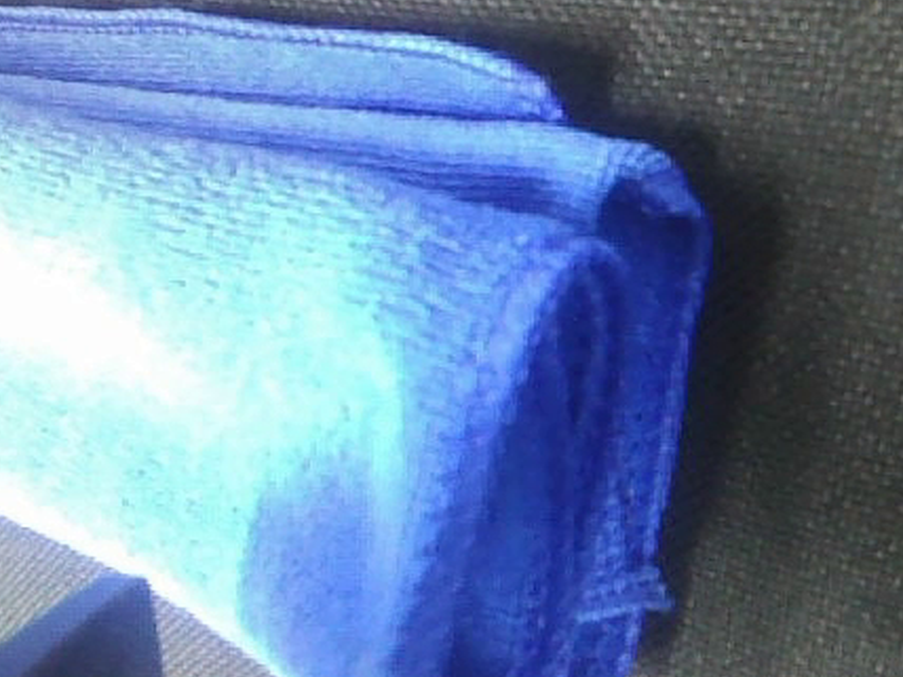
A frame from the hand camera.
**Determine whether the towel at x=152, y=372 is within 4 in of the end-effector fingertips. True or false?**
True

